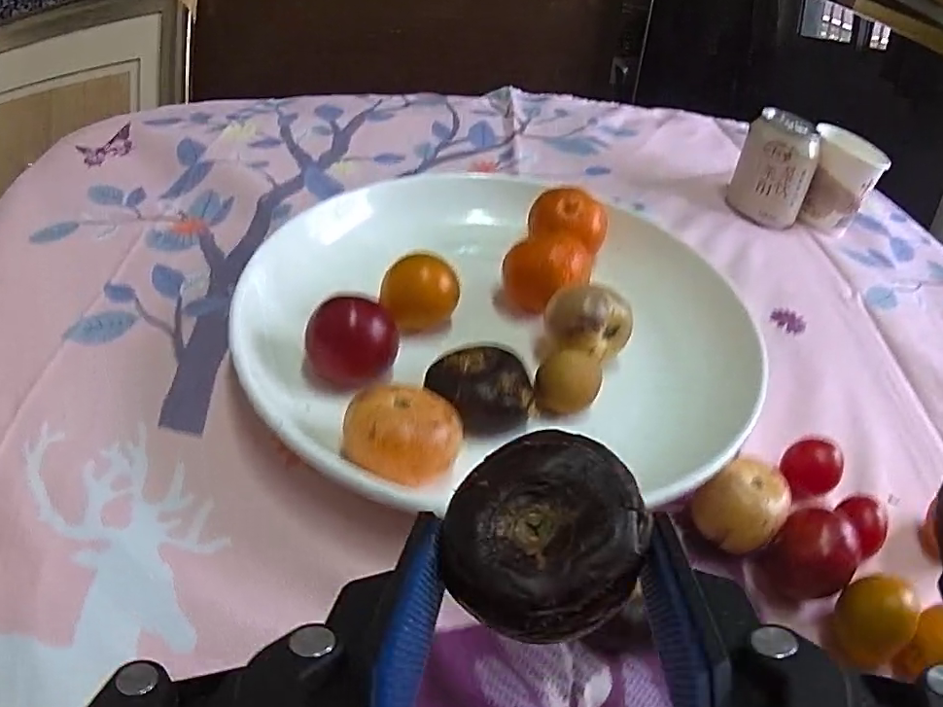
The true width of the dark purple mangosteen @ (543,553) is 3.9cm.
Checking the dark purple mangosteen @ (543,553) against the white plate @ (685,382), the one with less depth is the dark purple mangosteen.
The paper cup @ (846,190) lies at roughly 44.7cm from the camera.
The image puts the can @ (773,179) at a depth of 44.3cm.
